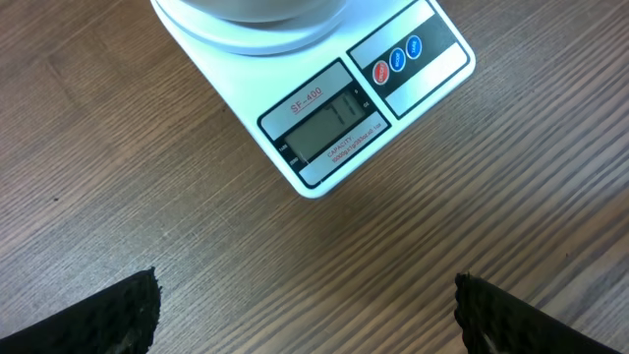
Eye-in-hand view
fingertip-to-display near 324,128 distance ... 0.124m
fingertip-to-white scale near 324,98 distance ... 0.135m
